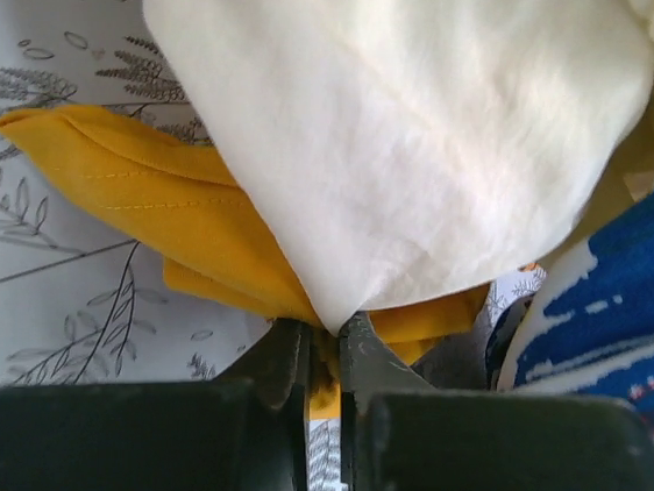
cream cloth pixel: <399, 118>
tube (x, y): not in frame
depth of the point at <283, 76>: 9.5 cm
